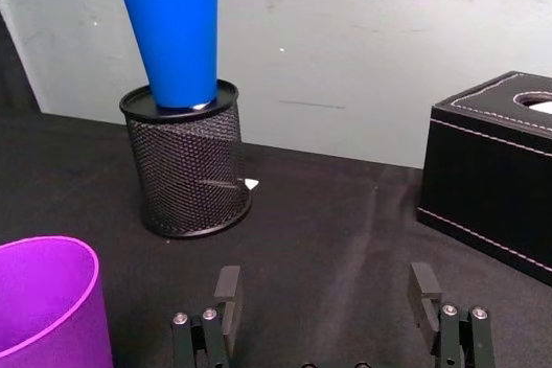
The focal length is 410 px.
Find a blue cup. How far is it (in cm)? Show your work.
Location: (178, 40)
Endpoints: (137, 42), (217, 42)
Apparent span = 217 − 137 = 80 px
Physical span ≈ 5.2 cm
Depth = focal length × physical span ÷ apparent span = 410 × 5.2 ÷ 80 = 26.6 cm
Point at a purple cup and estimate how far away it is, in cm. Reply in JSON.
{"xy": [24, 312], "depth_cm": 18.1}
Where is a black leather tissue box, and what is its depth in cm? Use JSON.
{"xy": [532, 176], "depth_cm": 23.9}
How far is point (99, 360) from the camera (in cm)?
15.9
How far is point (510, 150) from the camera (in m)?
0.243
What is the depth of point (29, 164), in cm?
42.2
